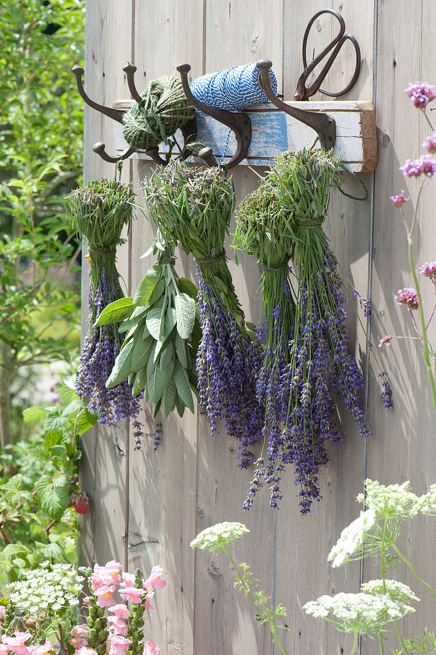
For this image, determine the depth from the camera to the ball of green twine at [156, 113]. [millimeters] 1088
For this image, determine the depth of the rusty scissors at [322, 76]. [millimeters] 1010
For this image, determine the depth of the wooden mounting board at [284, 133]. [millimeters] 1040
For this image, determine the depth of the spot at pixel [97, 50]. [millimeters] 1323
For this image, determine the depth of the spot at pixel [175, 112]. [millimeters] 1087
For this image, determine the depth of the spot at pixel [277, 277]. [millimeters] 988
